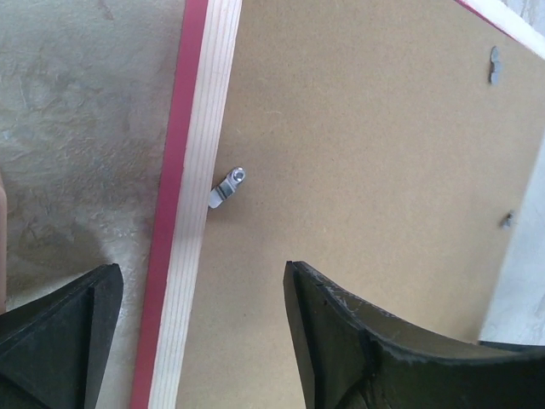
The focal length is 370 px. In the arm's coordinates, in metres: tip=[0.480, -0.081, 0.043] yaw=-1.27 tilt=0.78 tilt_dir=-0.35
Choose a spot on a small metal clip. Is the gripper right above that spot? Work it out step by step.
Small metal clip: at (228, 187)
Going straight down, the gripper lands at: (182, 254)
Gap right in the picture ≈ 0.023 m
Gap up in the picture ≈ 0.028 m
Picture right, in the arm's axes = (cos(yaw), sin(yaw)) = (cos(-1.27), sin(-1.27)) = (0.296, -0.955)
Picture up, in the arm's axes = (-sin(yaw), cos(yaw)) = (0.955, 0.296)
Move = gap right × picture right + gap up × picture up = 0.023 × (0.296, -0.955) + 0.028 × (0.955, 0.296) = (0.034, -0.014) m
Target = tip + move = (0.480, -0.081) + (0.034, -0.014) = (0.514, -0.095) m
Distance to move = √(0.034² + (-0.014)²) = 0.037 m
Lined up (within 0.02 m)? 0.037 ≥ 0.02, so no
